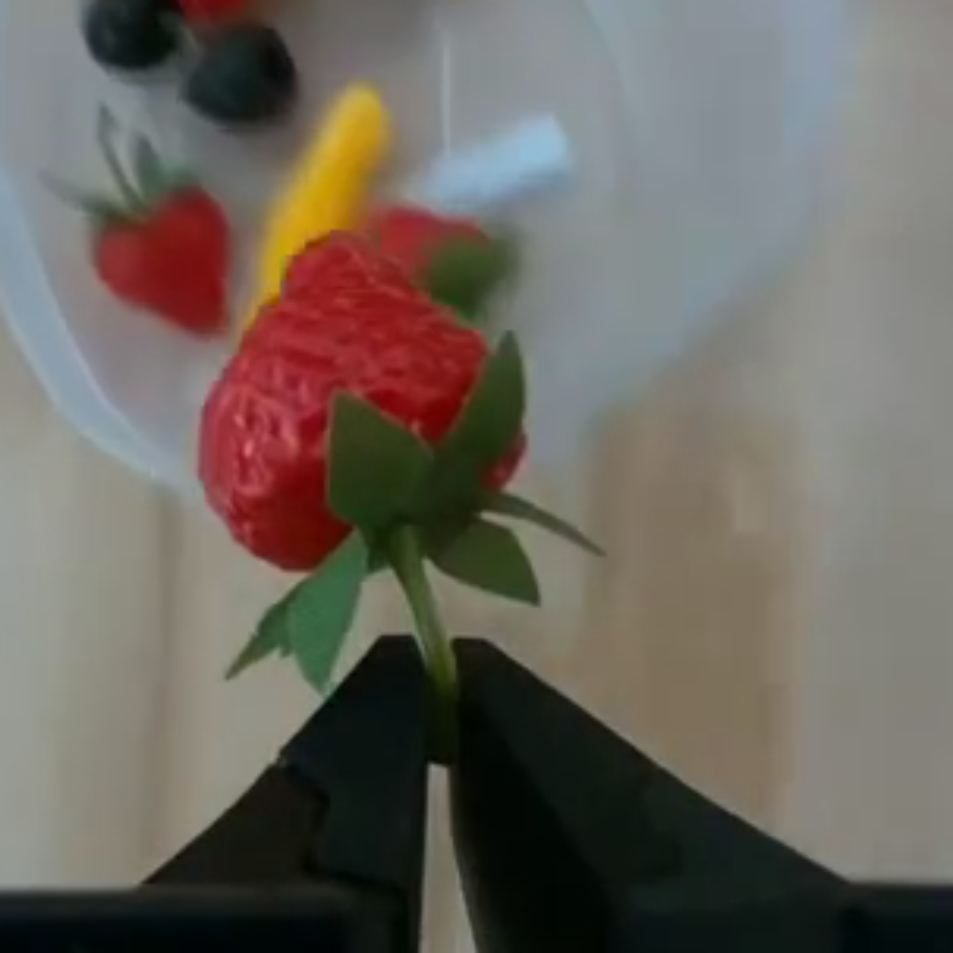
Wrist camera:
Assuming identical actual sizes, which would cover fewer pixels: the carried strawberry at [363, 435] or the round dark berry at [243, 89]?
1) the round dark berry
2) the carried strawberry
1
Would the round dark berry have to move rightward in the picture to reach its centre?
1) yes
2) no
1
A gripper starting at the camera moves straight at a fixed speed. Which of the carried strawberry at [363, 435] or the round dark berry takes less time to reach?
1) the round dark berry
2) the carried strawberry
2
